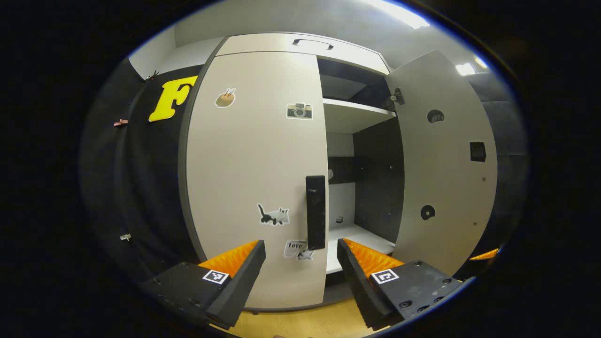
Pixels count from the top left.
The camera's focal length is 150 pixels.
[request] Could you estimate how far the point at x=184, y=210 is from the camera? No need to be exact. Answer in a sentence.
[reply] From the viewpoint of this photo, the point at x=184, y=210 is 21cm away.
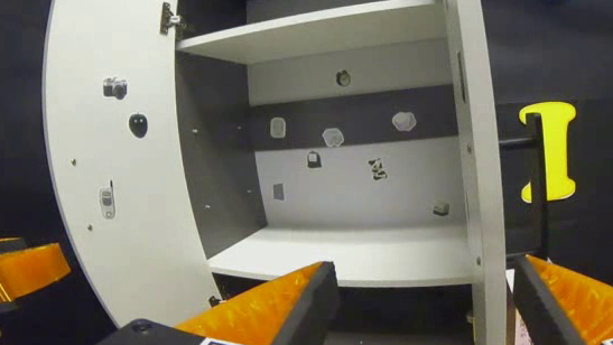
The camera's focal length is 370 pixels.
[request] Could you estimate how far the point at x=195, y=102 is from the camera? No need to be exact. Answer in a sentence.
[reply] From the viewpoint of this photo, the point at x=195, y=102 is 65cm away.
